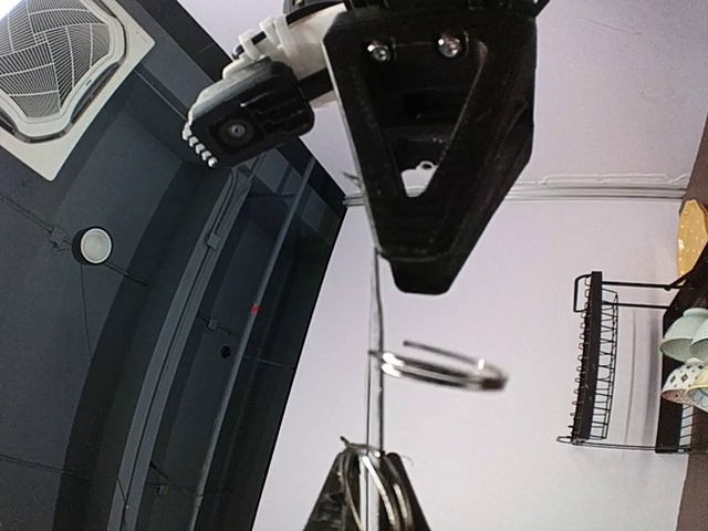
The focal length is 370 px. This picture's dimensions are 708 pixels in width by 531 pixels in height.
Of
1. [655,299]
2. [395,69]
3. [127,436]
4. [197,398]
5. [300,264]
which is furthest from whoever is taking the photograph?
[300,264]

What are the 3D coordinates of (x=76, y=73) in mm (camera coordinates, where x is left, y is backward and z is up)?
(1251, -1113, 879)

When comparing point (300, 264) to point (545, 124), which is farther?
point (300, 264)

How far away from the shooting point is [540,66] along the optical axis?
0.553 metres

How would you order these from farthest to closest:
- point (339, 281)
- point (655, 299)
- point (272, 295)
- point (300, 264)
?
point (300, 264) > point (272, 295) > point (339, 281) > point (655, 299)

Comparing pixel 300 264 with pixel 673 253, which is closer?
pixel 673 253

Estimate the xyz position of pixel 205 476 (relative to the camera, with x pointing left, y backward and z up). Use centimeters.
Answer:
(132.6, -259.0, -165.7)

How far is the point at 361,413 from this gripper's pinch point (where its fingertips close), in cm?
77.3

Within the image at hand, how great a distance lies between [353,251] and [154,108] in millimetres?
1909

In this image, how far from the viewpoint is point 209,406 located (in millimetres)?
2900

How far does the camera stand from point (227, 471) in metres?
2.895

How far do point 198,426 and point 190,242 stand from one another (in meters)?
1.584

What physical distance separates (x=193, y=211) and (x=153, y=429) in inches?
61.19

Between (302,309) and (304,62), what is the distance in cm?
346.2

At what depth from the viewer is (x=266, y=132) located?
5.83 inches

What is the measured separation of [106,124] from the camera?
1.870 metres

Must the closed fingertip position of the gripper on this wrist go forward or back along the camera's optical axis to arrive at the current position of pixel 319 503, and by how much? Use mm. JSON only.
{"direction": "back", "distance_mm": 26}

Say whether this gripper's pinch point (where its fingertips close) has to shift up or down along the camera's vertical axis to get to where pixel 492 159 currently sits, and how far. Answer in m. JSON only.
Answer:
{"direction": "up", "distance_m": 0.081}

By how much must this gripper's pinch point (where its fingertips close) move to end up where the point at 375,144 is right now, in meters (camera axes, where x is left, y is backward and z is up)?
(-0.002, 0.002, 0.086)

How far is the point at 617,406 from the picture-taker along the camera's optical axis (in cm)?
57.8

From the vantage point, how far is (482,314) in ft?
2.631

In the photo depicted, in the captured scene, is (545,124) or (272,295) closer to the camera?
(545,124)

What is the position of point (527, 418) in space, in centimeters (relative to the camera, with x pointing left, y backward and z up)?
(-32.1, -65.5, -28.2)

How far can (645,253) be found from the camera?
67.0cm

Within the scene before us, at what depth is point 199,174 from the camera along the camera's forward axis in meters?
2.715

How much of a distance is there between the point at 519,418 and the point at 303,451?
1.675 ft

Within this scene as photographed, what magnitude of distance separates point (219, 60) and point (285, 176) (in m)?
1.067
